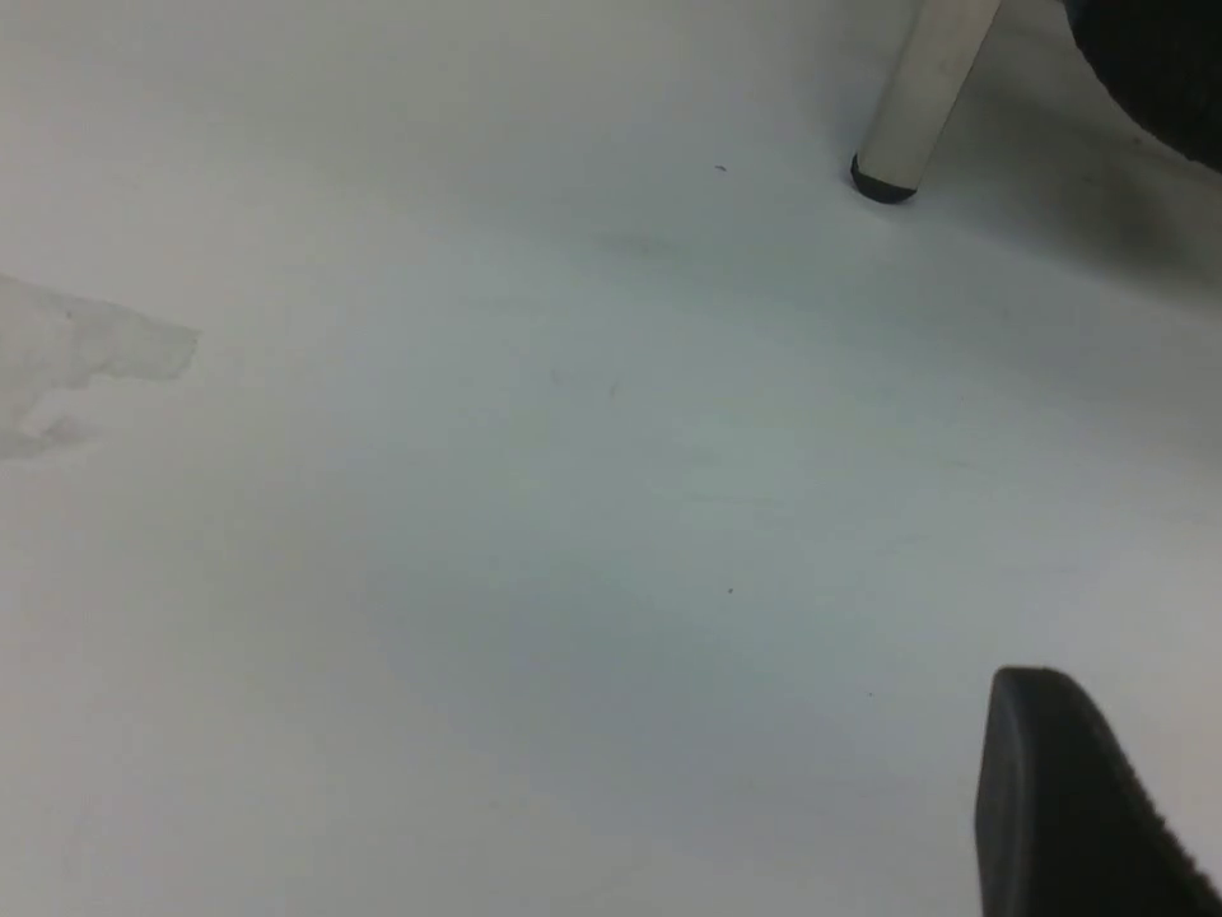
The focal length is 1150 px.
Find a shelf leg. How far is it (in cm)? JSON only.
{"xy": [917, 102], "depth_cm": 33.0}
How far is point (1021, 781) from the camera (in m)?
0.10
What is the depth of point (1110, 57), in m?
0.28
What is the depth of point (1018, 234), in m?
0.36
